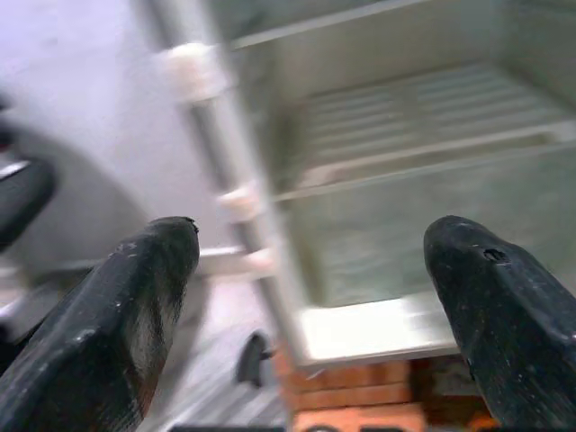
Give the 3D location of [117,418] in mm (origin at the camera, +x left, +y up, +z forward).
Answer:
(30, -36, 62)

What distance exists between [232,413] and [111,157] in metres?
0.637

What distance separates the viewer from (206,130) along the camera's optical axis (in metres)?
0.305

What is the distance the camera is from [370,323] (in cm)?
54.8

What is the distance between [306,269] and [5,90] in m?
0.804

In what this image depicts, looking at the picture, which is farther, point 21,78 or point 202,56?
point 21,78

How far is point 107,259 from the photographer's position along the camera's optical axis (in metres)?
0.069

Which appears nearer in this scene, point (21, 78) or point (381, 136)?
point (381, 136)

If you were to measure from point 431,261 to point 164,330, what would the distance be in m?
0.067

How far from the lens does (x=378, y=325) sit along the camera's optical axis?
21.40 inches

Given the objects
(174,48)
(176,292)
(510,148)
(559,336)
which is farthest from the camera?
(510,148)

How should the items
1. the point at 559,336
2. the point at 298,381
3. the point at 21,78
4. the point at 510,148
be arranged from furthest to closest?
the point at 21,78 > the point at 298,381 > the point at 510,148 > the point at 559,336

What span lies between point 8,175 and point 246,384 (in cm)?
69.0

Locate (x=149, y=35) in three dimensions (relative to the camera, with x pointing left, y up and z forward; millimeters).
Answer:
(99, 127, 256)

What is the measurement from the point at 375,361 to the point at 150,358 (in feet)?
1.659

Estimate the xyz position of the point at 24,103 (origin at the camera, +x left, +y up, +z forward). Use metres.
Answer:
(0.601, 0.252, 0.820)

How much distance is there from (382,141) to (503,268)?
0.416 meters

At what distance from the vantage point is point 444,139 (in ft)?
1.404

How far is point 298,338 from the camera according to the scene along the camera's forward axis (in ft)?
1.652

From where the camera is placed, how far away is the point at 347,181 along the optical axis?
42.6 centimetres

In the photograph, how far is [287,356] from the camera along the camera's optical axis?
50.6 cm

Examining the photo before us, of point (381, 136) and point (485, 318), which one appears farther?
point (381, 136)

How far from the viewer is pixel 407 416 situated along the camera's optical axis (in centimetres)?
60.6
